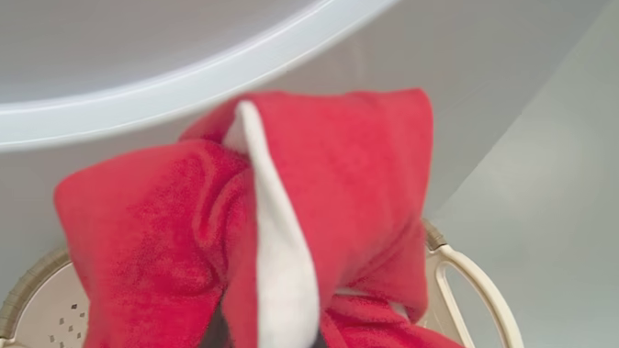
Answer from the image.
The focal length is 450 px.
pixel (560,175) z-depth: 545 millimetres
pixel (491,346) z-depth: 410 millimetres
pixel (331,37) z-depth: 211 millimetres
